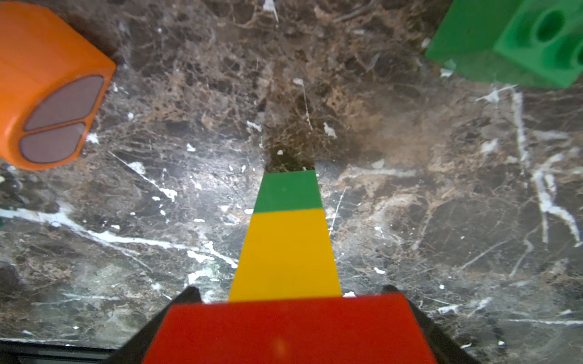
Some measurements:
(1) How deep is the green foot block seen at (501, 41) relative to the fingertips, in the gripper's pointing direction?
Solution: 1.1 centimeters
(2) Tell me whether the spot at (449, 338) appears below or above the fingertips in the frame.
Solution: below
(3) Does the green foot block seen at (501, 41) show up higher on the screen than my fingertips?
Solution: yes
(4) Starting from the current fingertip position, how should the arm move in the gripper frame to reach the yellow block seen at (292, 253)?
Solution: 0.0 centimeters to the right / 3.3 centimeters up / 0.8 centimeters back
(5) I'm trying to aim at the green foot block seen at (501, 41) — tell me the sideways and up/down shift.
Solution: 6.4 centimeters to the right / 9.6 centimeters up
